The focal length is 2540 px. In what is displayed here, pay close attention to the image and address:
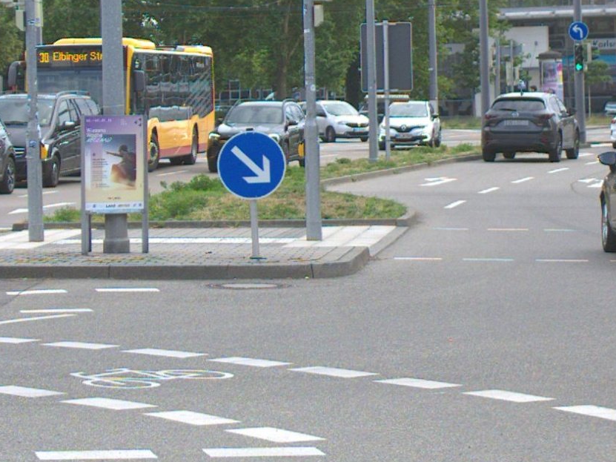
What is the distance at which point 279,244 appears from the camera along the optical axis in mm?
26300

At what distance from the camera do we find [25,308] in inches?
738

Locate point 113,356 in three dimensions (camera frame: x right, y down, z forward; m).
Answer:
(-1.15, 0.73, 15.02)

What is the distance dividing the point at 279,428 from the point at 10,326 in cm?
565

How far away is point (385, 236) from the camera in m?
28.2

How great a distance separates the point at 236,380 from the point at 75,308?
5.02 meters

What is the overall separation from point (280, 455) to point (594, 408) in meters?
2.29

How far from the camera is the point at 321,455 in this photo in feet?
36.0

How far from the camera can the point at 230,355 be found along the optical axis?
15.2m

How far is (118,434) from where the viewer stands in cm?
1157

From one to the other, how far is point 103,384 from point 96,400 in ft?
1.96

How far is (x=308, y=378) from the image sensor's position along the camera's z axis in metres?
14.0

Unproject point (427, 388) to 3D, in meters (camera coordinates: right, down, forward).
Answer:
(0.63, 0.83, 13.55)

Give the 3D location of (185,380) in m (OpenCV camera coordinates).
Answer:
(-0.67, 0.81, 13.86)

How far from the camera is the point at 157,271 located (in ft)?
71.0

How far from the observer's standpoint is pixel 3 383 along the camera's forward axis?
45.1ft
